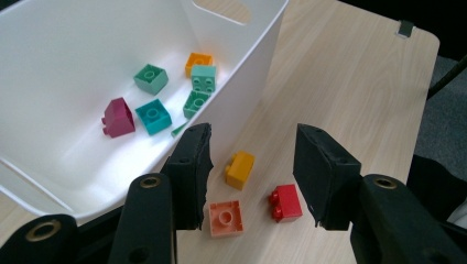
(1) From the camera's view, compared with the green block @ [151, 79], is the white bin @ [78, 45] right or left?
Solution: Left
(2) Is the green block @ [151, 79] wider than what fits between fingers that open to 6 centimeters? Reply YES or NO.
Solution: NO
